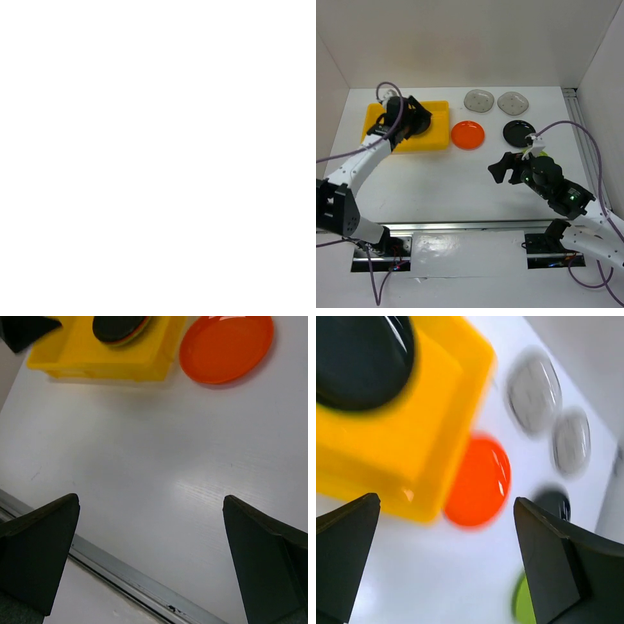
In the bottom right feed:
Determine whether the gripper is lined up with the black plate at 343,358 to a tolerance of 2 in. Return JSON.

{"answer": false}

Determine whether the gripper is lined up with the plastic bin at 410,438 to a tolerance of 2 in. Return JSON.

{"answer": false}

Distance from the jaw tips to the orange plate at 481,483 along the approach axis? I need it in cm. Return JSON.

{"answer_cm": 16.9}

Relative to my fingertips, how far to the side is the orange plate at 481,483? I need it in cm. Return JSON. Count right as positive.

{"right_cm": 4.7}

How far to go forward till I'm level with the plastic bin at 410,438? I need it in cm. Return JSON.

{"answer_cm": 16.4}

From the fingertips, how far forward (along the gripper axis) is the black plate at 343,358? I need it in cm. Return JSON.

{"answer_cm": 16.4}

